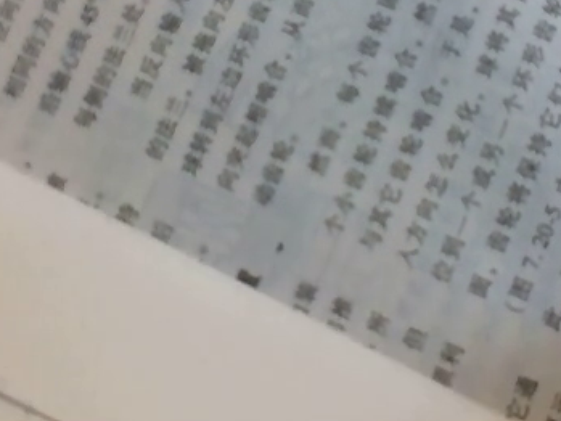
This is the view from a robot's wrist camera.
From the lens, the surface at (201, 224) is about 0.12 m away.
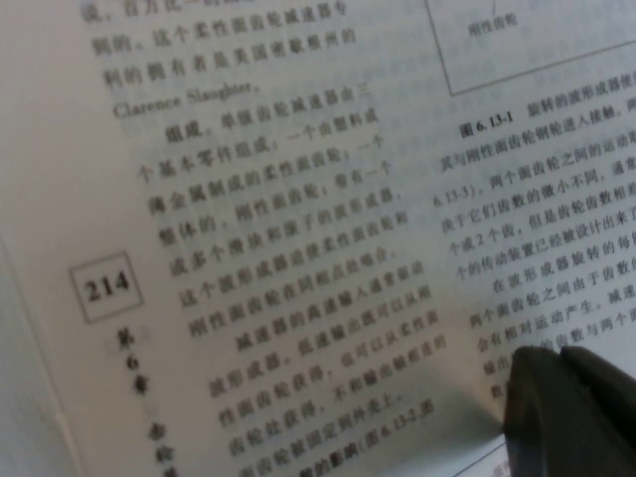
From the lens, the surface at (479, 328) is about 0.12 m away.
